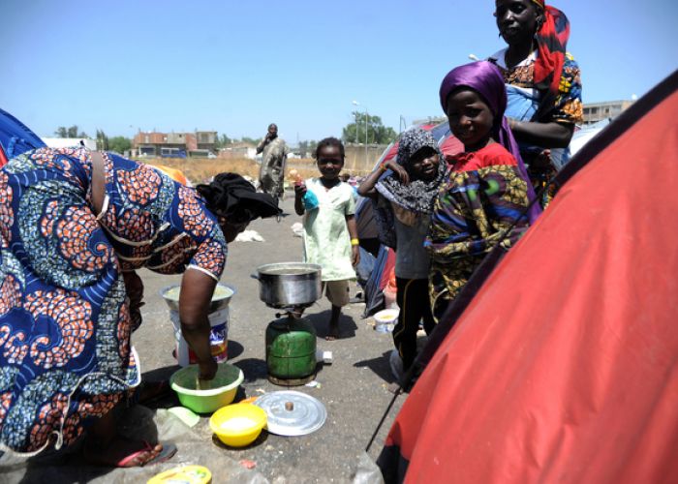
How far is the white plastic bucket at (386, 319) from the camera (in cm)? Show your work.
Opposite edges: (372, 316), (398, 316)
Actual size ≈ 24.0 cm
Size in the image = 398 − 372 = 26 px
Focal length ≈ 470 px
Distance from the camera = focal length × actual size / size in the image = 470 × 24.0 / 26 = 433.8 cm
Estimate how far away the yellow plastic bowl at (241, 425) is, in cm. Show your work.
Opposite edges: (209, 425), (267, 425)
Actual size ≈ 32.0 cm
Size in the image = 267 − 209 = 58 px
Distance from the camera = focal length × actual size / size in the image = 470 × 32.0 / 58 = 259.3 cm
